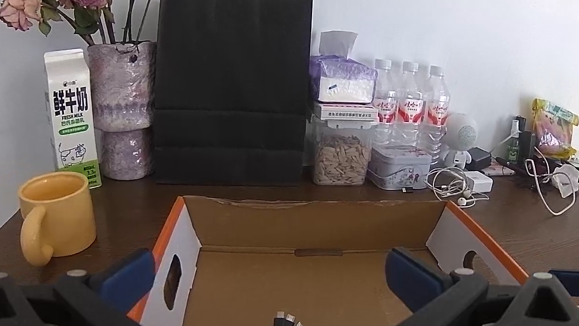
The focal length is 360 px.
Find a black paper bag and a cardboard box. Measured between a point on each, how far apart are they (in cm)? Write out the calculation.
Black paper bag: at (231, 73), depth ≈ 57.4 cm
Cardboard box: at (234, 263), depth ≈ 39.9 cm
Offset across the image ≈ 25.9 cm
Depth offset = 57.4 − 39.9 = 17.5 cm
Total distance = √(offset across the image² + depth offset²) = √(25.9² + 17.5²) = 31.3 cm
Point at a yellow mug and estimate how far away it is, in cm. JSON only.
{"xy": [56, 206], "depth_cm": 35.5}
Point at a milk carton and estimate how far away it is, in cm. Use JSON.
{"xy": [69, 101], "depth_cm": 50.5}
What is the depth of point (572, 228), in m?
0.475
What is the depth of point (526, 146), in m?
0.716
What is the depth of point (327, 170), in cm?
62.9
